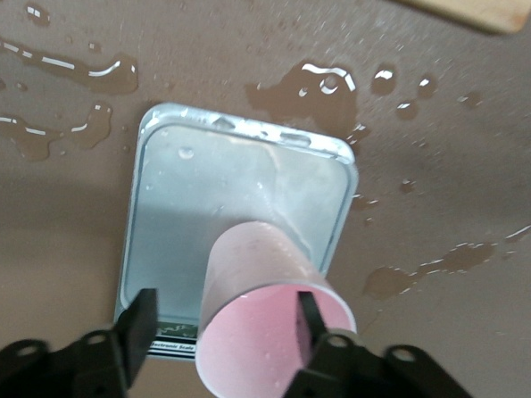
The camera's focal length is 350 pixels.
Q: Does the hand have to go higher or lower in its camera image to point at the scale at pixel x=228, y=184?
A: up
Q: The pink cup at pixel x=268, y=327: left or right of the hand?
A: right
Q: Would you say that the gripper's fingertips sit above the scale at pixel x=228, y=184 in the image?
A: no
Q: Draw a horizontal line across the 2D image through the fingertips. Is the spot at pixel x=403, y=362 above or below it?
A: below
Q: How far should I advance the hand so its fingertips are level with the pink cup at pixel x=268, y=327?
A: 0.7 inches
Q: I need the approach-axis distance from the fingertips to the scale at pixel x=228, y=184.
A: 2.3 inches
